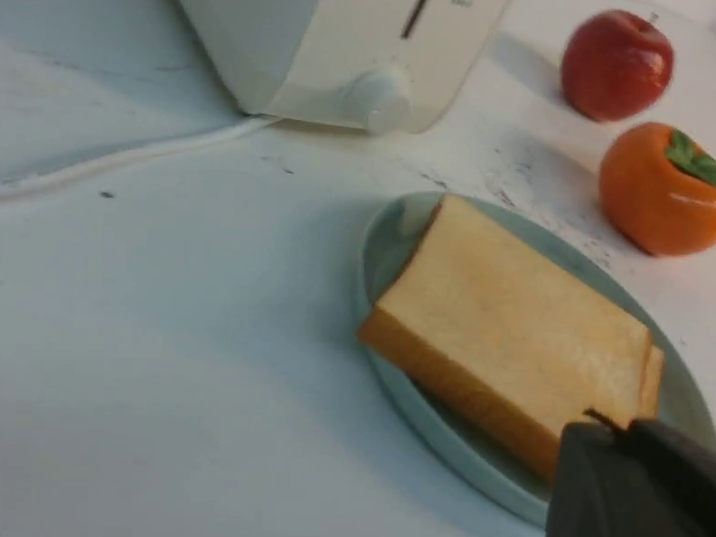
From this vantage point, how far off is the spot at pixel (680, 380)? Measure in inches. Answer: Somewhere near 15.8 inches.
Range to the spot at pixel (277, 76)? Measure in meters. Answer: The depth is 0.372 meters.
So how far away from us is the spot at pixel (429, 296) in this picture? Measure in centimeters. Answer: About 30.8 centimeters.
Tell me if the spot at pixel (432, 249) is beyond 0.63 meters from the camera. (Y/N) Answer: N
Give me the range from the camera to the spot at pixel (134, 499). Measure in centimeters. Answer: Looks like 22.4 centimeters.
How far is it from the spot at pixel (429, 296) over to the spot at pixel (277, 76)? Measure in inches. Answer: Around 5.3 inches.
